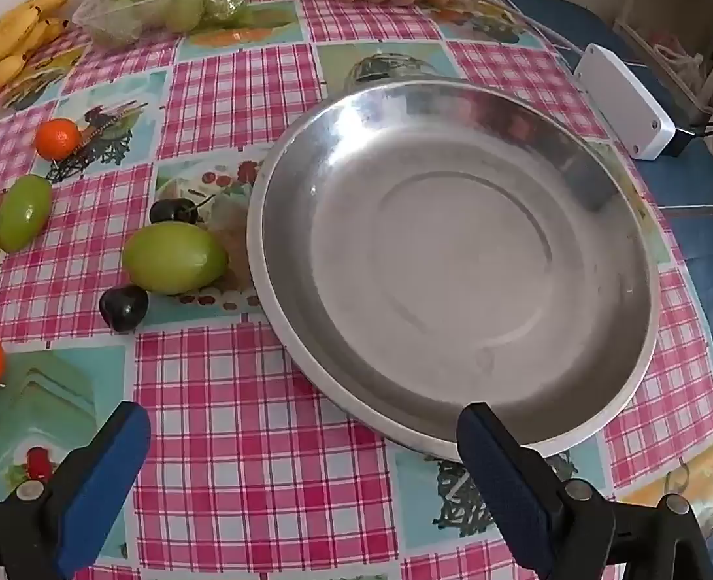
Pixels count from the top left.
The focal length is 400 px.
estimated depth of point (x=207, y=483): 160 mm
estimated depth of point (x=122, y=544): 140 mm
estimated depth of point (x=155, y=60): 291 mm
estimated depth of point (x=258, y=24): 318 mm
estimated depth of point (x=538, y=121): 238 mm
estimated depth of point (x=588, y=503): 64 mm
